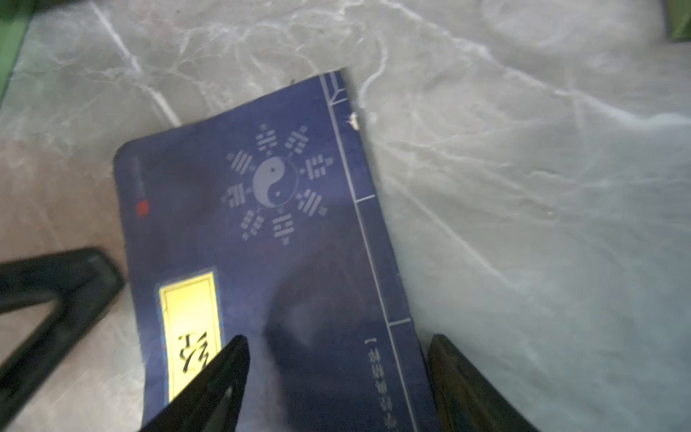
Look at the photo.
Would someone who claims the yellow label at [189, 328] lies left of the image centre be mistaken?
no

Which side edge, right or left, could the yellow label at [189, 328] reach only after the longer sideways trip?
right

